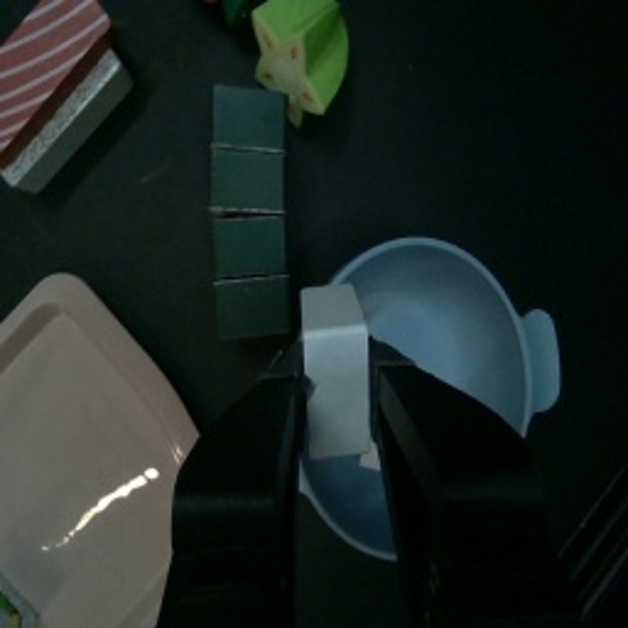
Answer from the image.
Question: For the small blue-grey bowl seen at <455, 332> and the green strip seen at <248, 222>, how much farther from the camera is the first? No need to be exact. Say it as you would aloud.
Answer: Four centimetres

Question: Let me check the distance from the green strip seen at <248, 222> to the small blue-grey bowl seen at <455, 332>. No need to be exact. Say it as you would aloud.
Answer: Fourteen centimetres

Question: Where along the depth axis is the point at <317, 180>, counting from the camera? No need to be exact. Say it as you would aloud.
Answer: Twenty-six centimetres

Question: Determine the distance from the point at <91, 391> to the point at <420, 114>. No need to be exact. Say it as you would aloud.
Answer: Twenty-five centimetres

